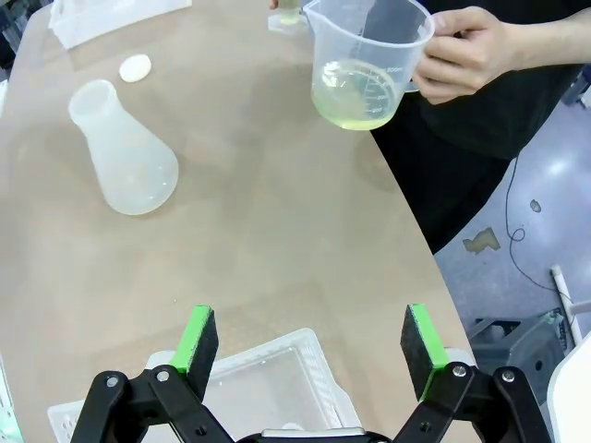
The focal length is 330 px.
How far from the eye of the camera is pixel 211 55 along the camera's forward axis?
48.4cm

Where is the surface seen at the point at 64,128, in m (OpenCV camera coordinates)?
(-0.365, -0.154, 0.418)

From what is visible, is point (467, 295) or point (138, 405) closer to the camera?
point (138, 405)

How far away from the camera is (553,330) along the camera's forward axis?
0.845 metres

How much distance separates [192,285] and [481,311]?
135.4 centimetres

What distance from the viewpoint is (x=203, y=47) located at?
48.9 centimetres

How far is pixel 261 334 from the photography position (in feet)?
1.155

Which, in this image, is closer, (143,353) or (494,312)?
(143,353)

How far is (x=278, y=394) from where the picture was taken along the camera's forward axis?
0.331 m

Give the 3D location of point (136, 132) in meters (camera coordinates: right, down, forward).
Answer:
(-0.163, -0.095, 0.302)

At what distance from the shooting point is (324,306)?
36.9 cm

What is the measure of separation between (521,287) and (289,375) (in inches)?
58.85

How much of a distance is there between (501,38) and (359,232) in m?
0.272

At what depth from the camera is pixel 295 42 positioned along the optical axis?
509 mm

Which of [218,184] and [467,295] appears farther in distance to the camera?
[467,295]

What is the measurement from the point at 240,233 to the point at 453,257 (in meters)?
1.233

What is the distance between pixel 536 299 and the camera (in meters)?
1.341
